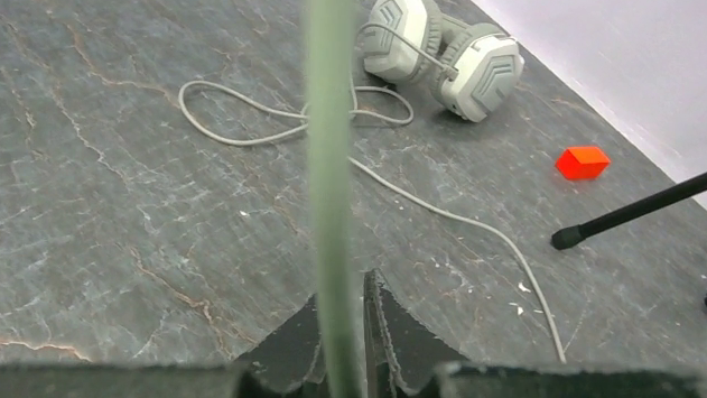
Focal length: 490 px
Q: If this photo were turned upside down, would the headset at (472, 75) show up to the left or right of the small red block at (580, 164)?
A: right
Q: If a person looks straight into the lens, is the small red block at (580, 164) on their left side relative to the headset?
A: yes
